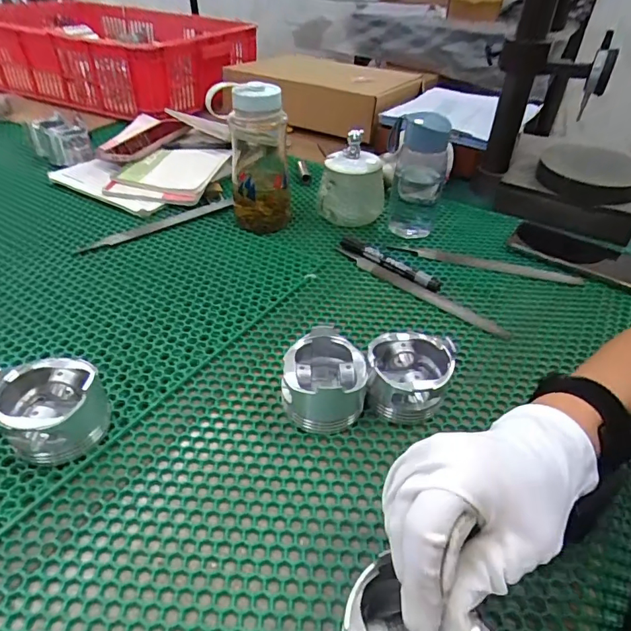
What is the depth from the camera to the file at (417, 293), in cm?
54.7
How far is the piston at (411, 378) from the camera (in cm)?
40.8
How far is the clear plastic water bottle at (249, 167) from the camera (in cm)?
60.1
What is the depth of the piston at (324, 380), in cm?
39.9
